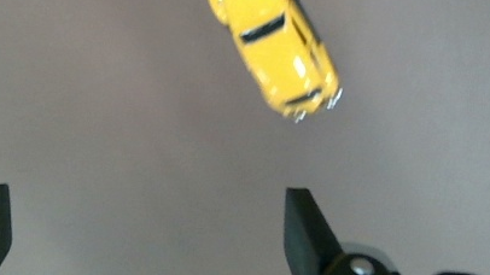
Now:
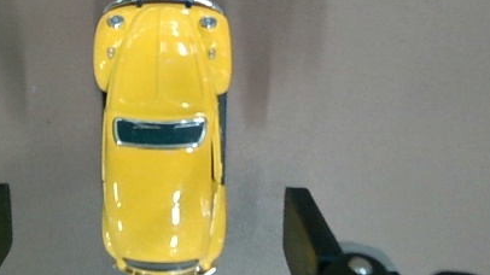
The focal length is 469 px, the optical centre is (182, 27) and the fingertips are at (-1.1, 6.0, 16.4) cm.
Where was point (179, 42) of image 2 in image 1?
out of view
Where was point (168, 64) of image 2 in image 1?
out of view
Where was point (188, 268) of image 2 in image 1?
[317, 93]
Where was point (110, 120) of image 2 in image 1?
[237, 37]
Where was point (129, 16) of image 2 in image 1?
out of view
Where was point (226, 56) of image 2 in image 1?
out of view
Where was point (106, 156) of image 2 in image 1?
[245, 56]
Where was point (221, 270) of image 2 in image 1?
[349, 94]
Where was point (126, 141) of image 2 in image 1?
[250, 42]
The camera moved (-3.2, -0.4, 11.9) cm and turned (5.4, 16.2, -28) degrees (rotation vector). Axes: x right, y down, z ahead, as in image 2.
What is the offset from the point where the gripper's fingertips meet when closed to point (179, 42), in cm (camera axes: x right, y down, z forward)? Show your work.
In image 1: out of view, so can't triangulate
Estimated depth ≈ 14.6 cm
Right of the camera = (x − centre x) × depth ÷ focal length = (179 − 182) × 14.6 ÷ 469 = -0.1 cm
Down from the camera = (y − centre y) × depth ÷ focal length = (42 − 27) × 14.6 ÷ 469 = 0.5 cm
Offset = (right, down, depth) − fingertips = (-0.1, 0.5, 14.6) − (-1.1, 6.0, 16.4) = (1.0, -5.5, -1.8) cm
Would the fingertips close on that exact spot? no
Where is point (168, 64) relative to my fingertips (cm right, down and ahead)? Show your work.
In image 1: out of view, so can't triangulate
Estimated depth ≈ 14.5 cm
Right of the camera = (x − centre x) × depth ÷ focal length = (168 − 182) × 14.5 ÷ 469 = -0.4 cm
Down from the camera = (y − centre y) × depth ÷ focal length = (64 − 27) × 14.5 ÷ 469 = 1.1 cm
Offset = (right, down, depth) − fingertips = (-0.4, 1.1, 14.5) − (-1.1, 6.0, 16.4) = (0.7, -4.9, -1.9) cm
Would the fingertips close on that exact spot? no
